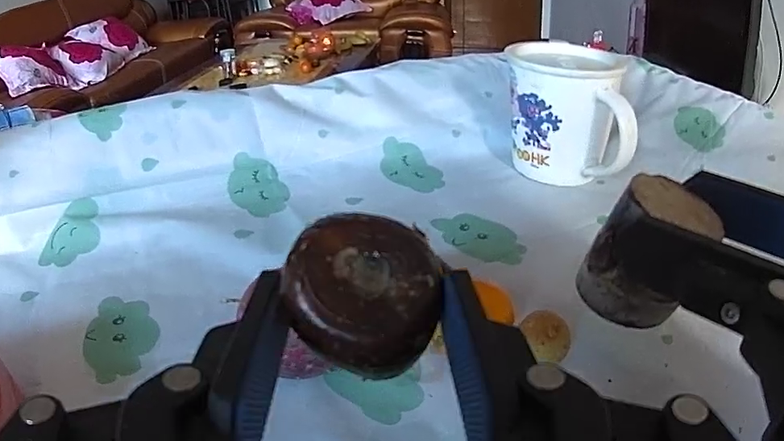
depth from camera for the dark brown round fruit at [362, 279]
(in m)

0.106 metres or so.

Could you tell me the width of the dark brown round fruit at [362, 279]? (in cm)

About 3.7 centimetres across.

